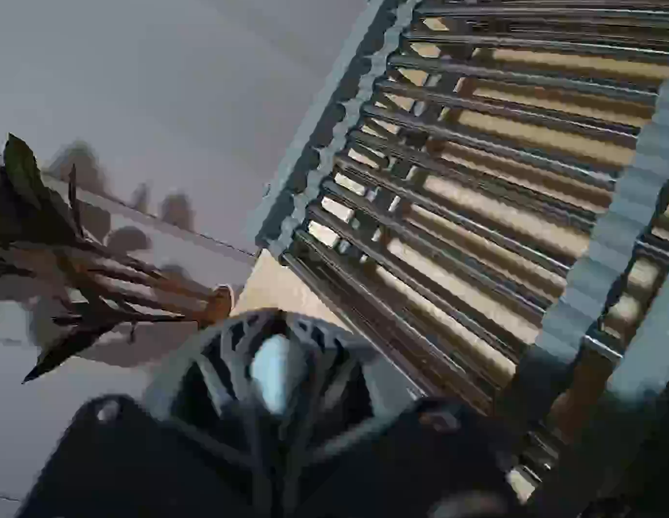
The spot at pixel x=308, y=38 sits 1.57 m from the camera.
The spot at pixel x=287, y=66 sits 1.74 m from the camera.
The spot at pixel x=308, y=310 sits 0.38 m from the camera.
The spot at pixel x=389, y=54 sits 0.26 m from the camera.
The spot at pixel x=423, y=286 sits 0.20 m from the camera.
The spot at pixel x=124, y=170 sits 1.56 m from the camera.
